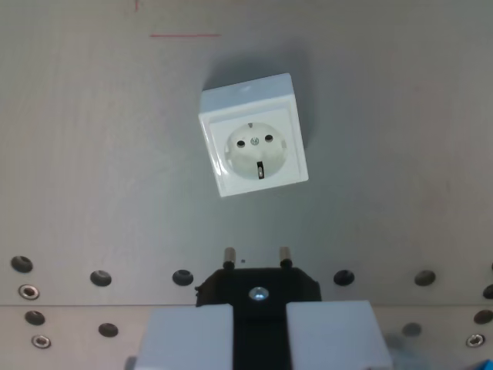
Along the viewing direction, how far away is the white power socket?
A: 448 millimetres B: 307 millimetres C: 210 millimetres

B: 307 millimetres

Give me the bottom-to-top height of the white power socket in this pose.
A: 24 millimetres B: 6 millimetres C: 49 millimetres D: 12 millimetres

C: 49 millimetres

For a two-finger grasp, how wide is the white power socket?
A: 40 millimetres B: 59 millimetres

B: 59 millimetres

